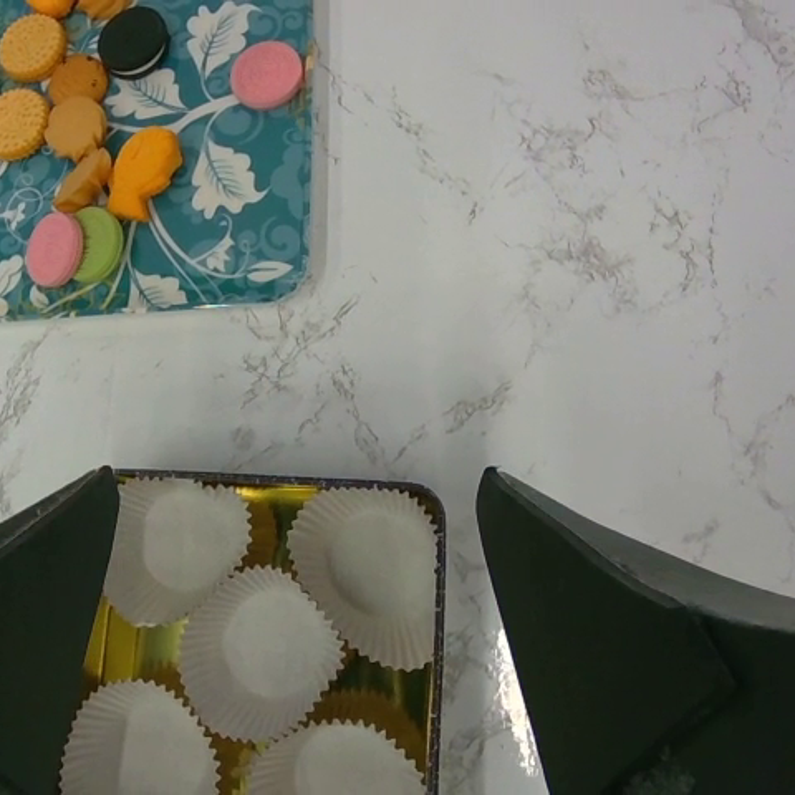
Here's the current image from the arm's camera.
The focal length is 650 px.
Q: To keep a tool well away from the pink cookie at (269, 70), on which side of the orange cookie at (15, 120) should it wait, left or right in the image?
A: left
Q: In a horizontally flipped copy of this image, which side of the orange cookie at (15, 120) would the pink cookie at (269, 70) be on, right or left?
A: left
